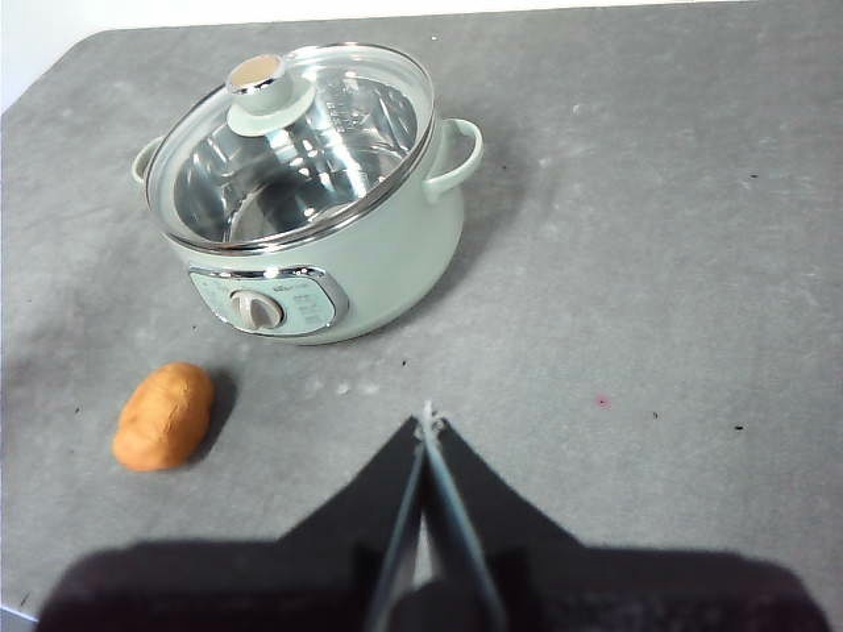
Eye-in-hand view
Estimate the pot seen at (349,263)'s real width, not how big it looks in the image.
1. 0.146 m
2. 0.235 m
2

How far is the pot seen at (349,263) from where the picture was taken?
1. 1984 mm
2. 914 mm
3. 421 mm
3

